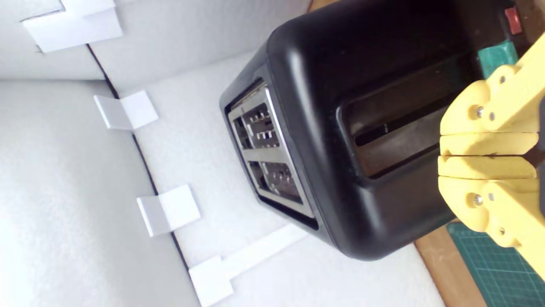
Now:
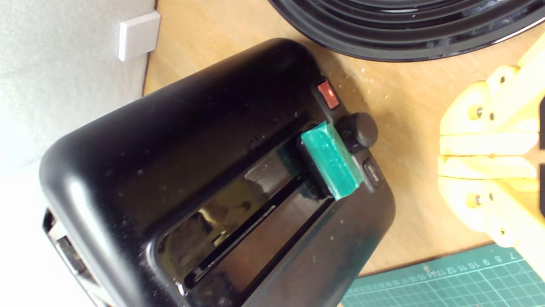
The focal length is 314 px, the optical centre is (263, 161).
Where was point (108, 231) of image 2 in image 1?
[312, 92]
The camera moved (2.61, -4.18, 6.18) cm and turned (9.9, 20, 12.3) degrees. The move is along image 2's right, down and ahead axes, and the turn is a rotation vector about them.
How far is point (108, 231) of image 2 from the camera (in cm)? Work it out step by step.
Same point in image 1: (312, 92)
Lens distortion: small
Without the rotation = (312, 92) rotated by (-9.9, -20, -12.3) degrees = (192, 150)
Parallax in x = 192 - 108 = 84 px
Pixels from centre = 192 - 263 = -71 px
Depth = (focal length · move right - pixels from centre · move ahead) / parallax = (314 · 2.61 - (-71) · 6.18) / 84 = (819.54 - (-438.78)) / 84 = 1258.32 / 84 = 15.0 cm
